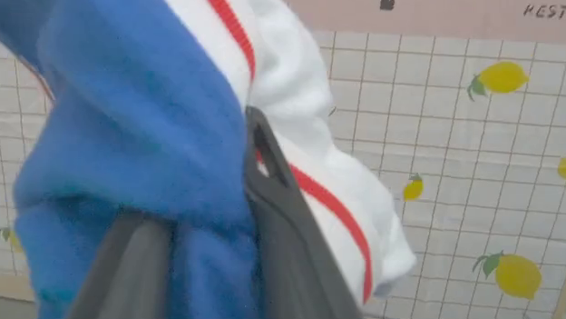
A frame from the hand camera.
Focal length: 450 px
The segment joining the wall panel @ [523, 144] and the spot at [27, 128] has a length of 30.7 in.
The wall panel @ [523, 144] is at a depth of 28.7 in.
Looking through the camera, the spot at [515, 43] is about 26.2 in away.
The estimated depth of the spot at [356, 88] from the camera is 27.1 in.
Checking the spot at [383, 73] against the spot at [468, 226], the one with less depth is the spot at [383, 73].
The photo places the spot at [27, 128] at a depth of 27.6 in.
